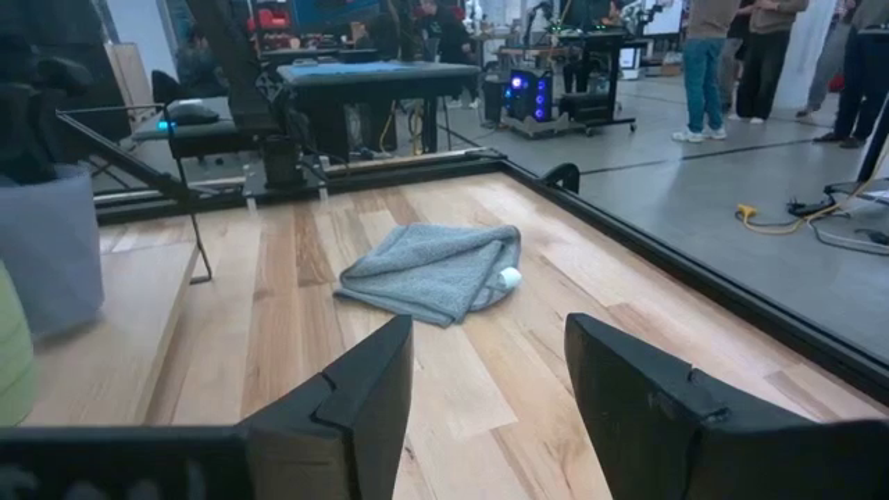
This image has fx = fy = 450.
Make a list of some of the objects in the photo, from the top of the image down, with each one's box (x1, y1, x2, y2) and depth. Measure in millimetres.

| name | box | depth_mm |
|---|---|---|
| black desk | [558, 29, 647, 132] | 4494 |
| black desk | [278, 61, 479, 153] | 1049 |
| computer with blue lights | [504, 69, 553, 122] | 4616 |
| black computer mouse | [168, 103, 219, 126] | 1003 |
| gray cloth | [335, 224, 521, 326] | 453 |
| light green container | [0, 261, 36, 426] | 241 |
| small white cap | [497, 267, 522, 290] | 432 |

